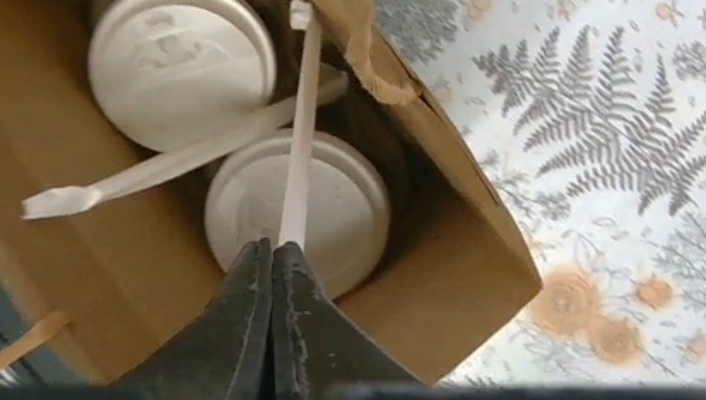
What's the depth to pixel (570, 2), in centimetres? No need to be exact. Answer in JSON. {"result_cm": 45}
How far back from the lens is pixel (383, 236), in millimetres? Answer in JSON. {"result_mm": 353}
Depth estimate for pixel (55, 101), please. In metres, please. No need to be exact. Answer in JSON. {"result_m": 0.30}
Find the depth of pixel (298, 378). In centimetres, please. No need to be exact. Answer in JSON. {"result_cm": 8}
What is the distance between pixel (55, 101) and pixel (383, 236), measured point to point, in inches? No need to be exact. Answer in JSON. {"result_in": 6}
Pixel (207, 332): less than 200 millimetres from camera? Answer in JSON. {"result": true}
